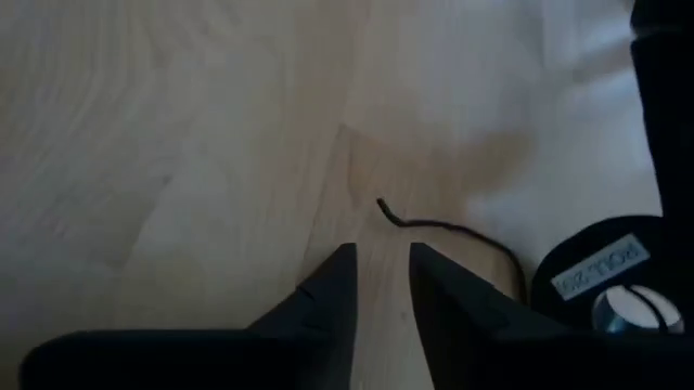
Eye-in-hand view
Q: What horizontal-and-vertical displacement aligns the gripper with the small round black spool in millimeters? Count right and down as positive.
A: (+88, +8)
Q: How far must I translate sideways so my jaws align with the white label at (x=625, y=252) in millimeters? Positive means right.
A: +83
Q: Tell me how much farther the gripper must advance to line up with the white label. Answer in millimeters.
A: 10
